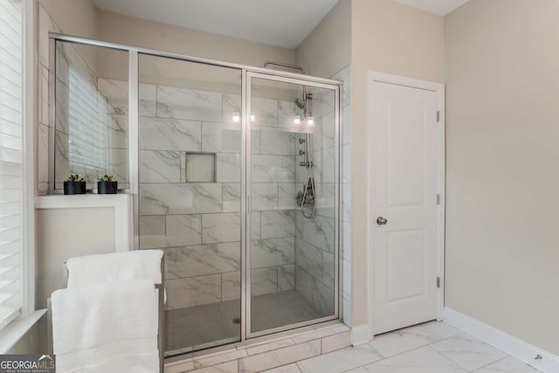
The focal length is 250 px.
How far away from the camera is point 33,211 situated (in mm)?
1307

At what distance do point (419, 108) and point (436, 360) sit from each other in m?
2.00

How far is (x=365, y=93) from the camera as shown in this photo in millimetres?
2074

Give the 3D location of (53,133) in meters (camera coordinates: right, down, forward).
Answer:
(-1.36, -0.32, 1.53)

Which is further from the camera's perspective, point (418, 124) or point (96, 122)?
point (418, 124)

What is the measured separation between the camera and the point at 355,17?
2012 mm

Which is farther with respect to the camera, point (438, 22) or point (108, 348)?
point (438, 22)

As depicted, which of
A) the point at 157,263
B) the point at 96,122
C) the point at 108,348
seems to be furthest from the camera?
the point at 96,122

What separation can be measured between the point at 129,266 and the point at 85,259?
21 cm

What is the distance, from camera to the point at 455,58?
2273mm

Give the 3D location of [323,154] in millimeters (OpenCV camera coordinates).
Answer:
(398, -291, 2291)

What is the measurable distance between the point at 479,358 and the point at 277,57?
3.32m

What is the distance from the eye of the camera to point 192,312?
81.6 inches

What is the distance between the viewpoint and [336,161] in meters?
2.22

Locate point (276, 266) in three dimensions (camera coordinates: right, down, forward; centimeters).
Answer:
(-3, 74, 233)

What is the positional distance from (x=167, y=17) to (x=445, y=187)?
3074 mm

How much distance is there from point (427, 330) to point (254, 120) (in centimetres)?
233

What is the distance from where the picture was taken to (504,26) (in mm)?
1915

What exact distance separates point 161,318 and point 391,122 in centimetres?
215

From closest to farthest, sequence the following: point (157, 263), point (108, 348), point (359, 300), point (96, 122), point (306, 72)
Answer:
1. point (108, 348)
2. point (157, 263)
3. point (96, 122)
4. point (359, 300)
5. point (306, 72)

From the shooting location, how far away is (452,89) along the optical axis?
2307 millimetres

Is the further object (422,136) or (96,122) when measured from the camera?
(422,136)

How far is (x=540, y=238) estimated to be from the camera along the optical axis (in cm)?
174
